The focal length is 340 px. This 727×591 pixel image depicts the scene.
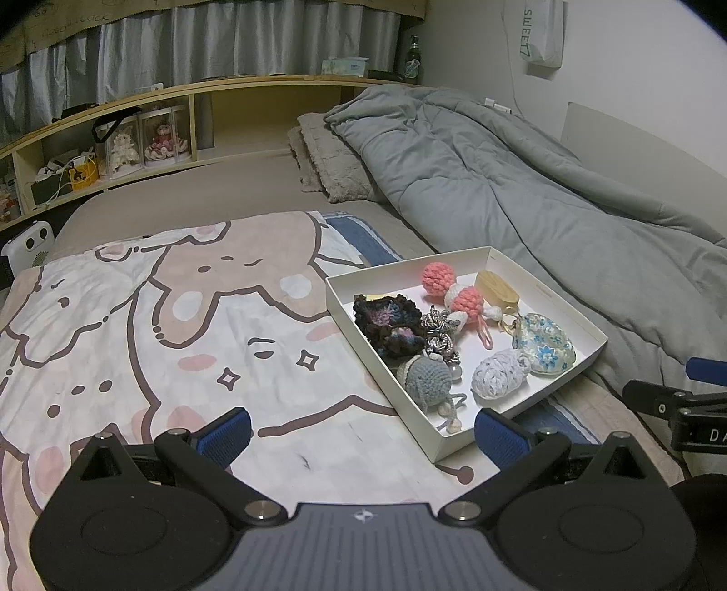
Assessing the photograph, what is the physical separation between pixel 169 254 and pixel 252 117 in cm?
93.5

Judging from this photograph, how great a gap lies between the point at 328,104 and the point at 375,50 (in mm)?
369

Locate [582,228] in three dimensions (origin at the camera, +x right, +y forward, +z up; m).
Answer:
(0.373, 0.470, 0.176)

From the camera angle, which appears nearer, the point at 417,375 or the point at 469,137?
the point at 417,375

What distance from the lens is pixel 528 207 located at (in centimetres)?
54.4

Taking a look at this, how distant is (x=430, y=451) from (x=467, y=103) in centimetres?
96.9

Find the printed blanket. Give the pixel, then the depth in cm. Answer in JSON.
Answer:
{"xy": [159, 328], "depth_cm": 40.1}

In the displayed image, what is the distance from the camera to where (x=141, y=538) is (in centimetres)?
4.3

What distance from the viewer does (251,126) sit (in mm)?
1142

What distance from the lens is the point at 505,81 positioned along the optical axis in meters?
0.90

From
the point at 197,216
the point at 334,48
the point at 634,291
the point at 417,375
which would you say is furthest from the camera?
the point at 334,48

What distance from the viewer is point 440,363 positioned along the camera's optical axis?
0.34m

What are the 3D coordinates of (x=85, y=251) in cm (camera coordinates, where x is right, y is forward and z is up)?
(-57.6, 51.2, 16.7)

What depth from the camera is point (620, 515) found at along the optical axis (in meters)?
0.05

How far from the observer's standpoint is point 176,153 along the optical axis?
0.93 m

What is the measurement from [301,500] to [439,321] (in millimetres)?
255

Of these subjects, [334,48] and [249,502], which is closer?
[249,502]

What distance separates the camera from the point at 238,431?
116mm
